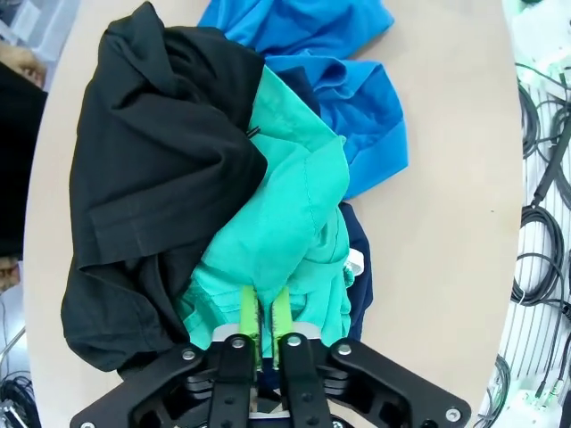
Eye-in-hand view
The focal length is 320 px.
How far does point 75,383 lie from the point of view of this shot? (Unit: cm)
29.4 cm
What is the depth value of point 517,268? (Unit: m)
0.460 m
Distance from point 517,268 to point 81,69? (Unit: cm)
72.2 cm
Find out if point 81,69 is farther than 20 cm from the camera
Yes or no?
yes
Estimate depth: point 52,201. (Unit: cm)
29.8 cm
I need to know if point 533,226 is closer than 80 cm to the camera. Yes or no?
yes
